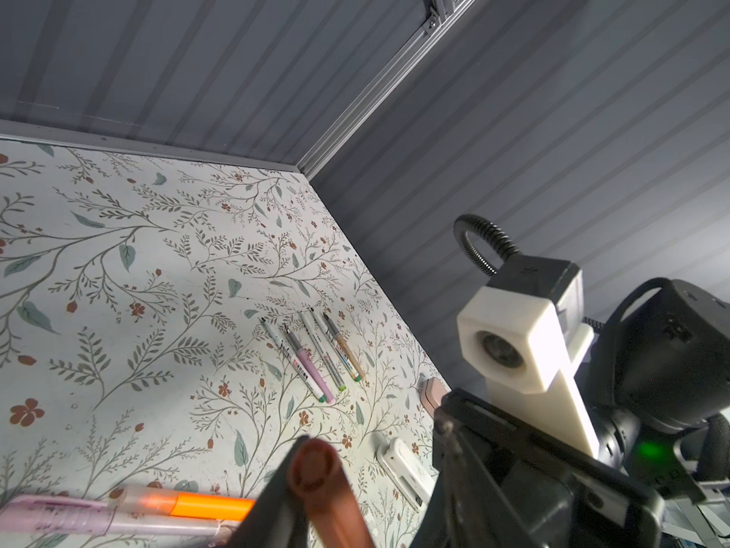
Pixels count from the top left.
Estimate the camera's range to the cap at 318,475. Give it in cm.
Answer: The distance between the lens and the cap at 318,475 is 7.5 cm.
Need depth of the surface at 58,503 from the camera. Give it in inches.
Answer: Along the camera's viewing axis, the surface at 58,503 is 8.1 in out.
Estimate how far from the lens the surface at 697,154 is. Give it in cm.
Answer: The estimated depth of the surface at 697,154 from the camera is 54.0 cm.
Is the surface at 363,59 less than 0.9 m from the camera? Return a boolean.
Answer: true
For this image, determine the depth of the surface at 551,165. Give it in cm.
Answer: From the viewpoint of this photo, the surface at 551,165 is 63.0 cm away.
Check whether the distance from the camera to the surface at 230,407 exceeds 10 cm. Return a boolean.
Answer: true
